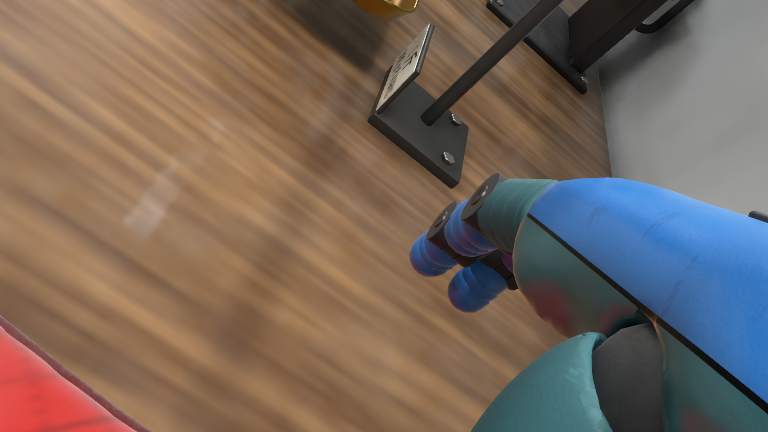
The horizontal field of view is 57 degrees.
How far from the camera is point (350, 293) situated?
0.471 metres

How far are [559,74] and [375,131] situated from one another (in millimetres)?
515

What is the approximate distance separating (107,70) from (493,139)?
42.7 centimetres

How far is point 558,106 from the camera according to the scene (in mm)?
948

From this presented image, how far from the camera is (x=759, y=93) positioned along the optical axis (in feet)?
2.585

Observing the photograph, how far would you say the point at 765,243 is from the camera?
0.261ft

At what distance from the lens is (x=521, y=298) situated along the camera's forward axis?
1.991 ft

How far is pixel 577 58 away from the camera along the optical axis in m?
1.041

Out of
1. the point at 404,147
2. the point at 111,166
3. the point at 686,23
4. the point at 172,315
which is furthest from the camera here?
the point at 686,23

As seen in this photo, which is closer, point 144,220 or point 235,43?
point 144,220

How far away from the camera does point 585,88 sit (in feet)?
3.394

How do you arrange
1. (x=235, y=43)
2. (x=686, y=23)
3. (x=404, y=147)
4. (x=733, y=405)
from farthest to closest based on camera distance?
(x=686, y=23) > (x=404, y=147) > (x=235, y=43) > (x=733, y=405)

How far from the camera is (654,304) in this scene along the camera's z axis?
84 millimetres

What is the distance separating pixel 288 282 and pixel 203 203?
71mm

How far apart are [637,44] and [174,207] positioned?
922 millimetres

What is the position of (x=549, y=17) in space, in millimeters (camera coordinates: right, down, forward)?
(264, -317, 1124)

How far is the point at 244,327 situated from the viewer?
39.8cm

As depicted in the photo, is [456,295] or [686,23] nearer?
[456,295]

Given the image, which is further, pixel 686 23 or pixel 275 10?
pixel 686 23

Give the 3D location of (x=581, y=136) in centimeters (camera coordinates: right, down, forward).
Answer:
(26.3, -10.6, 93.9)

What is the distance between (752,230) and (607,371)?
2.6 cm

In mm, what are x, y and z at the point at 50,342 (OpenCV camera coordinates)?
(-152, 58, 322)

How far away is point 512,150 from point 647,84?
0.360 metres
